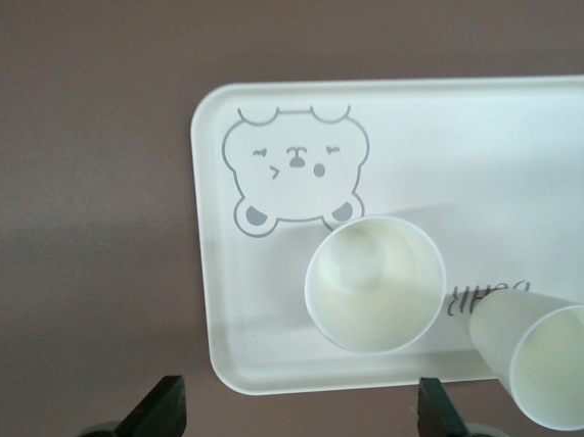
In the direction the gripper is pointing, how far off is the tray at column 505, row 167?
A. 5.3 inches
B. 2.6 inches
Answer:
A
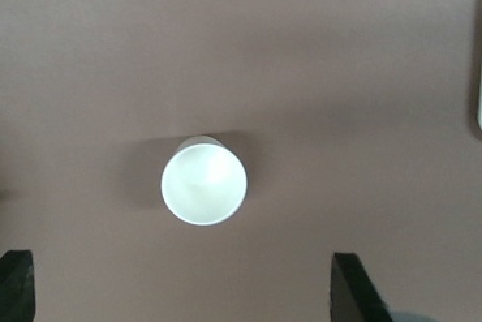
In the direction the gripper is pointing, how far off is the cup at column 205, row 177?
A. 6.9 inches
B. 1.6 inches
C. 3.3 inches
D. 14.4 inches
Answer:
D
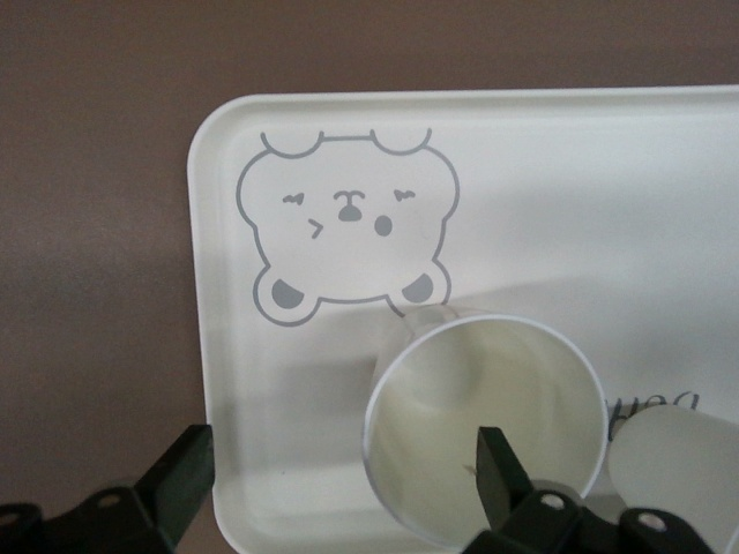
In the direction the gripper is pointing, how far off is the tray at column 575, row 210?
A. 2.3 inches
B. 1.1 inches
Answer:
A
